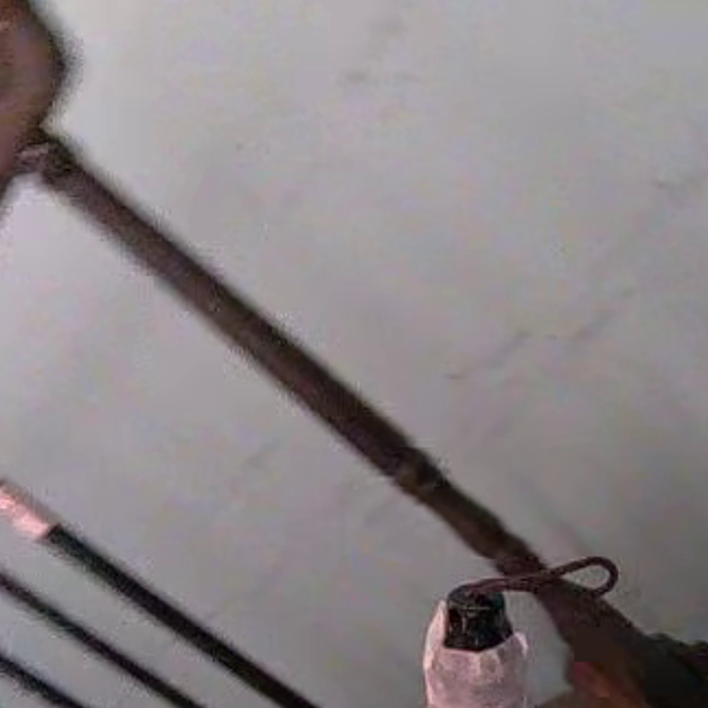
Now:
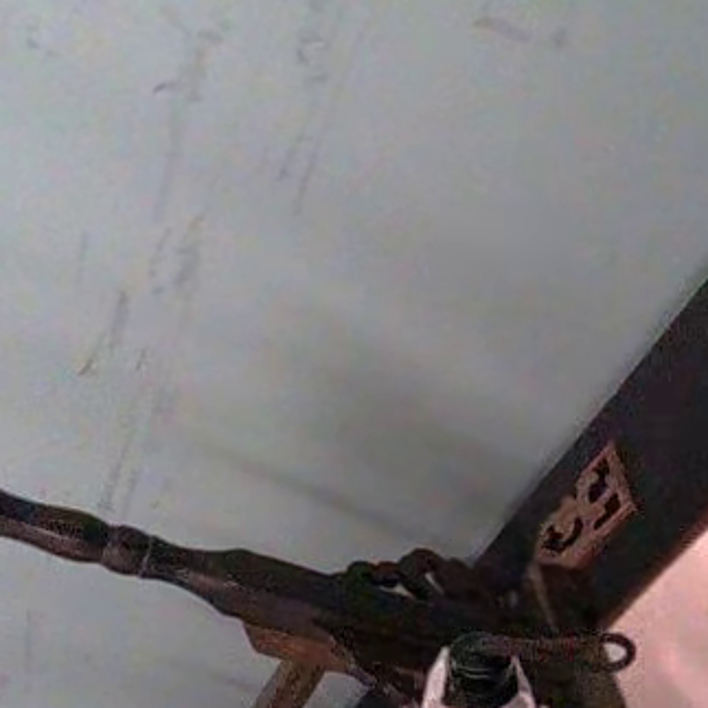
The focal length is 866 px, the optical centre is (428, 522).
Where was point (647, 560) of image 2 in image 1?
out of view
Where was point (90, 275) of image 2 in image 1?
[510, 305]
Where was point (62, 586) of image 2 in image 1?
[326, 541]
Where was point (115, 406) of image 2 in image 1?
[463, 414]
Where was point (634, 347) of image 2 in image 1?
out of view
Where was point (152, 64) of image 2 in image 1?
[661, 164]
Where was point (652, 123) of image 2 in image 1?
out of view
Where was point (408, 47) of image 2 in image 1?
out of view
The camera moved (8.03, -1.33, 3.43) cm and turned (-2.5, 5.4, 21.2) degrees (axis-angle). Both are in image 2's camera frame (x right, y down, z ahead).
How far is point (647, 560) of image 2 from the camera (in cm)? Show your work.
Match in image 1: out of view, so can't triangulate
Depth ≈ 29.1 cm
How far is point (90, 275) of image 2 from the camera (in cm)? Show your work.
Match in image 1: (510, 305)
Lens distortion: small
Without the rotation = (510, 305) rotated by (2.5, -5.4, -21.2) degrees = (339, 265)
Disparity in x = 339 − 90 = 249 px
Pixels from centre = 339 − 428 = -89 px
Depth = (focal length × move right − pixels from centre × move ahead) / disparity = (866 × 8.03 − (-89) × 3.43) / 249 = (6953.98 − (-305.27)) / 249 = 7259.25 / 249 = 29.2 cm
